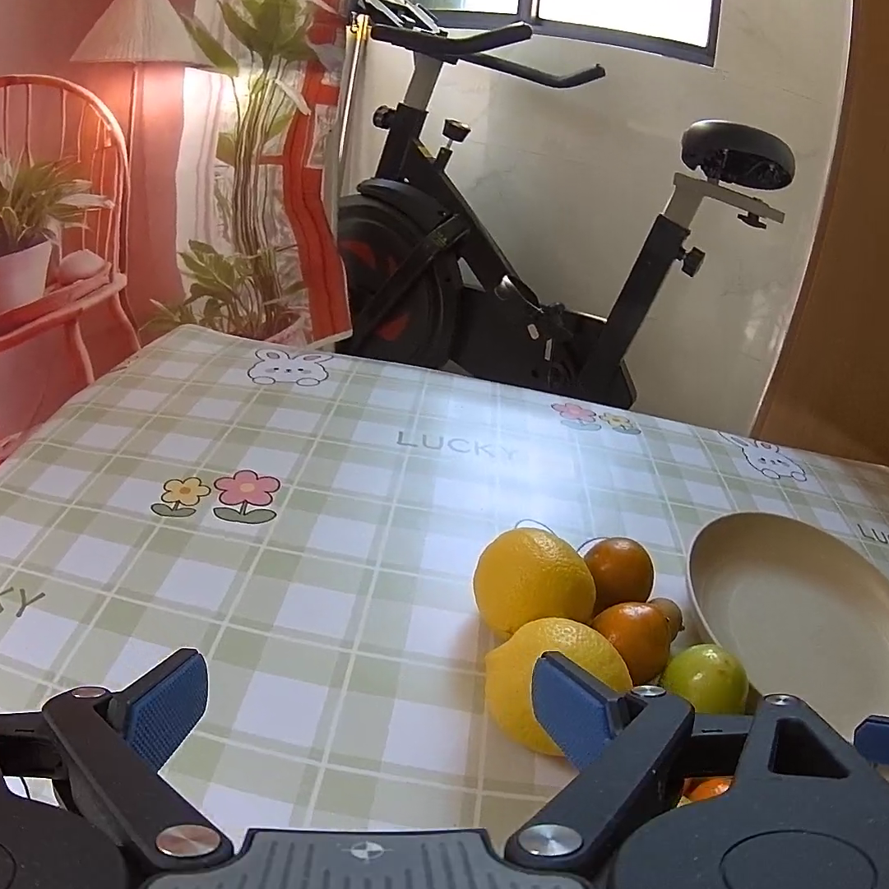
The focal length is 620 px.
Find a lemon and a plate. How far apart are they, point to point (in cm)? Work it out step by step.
Lemon: pixel (529, 573), depth ≈ 27.1 cm
Plate: pixel (817, 625), depth ≈ 30.7 cm
Offset across the image ≈ 21.4 cm
Depth offset = 30.7 - 27.1 = 3.6 cm
Straight-line distance = √(offset across the image² + depth offset²) = √(21.4² + 3.6²) = 21.7 cm
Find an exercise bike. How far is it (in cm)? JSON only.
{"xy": [410, 235], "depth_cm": 116.4}
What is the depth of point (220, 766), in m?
0.231
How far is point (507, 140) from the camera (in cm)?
122.4
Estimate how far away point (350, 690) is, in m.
0.269
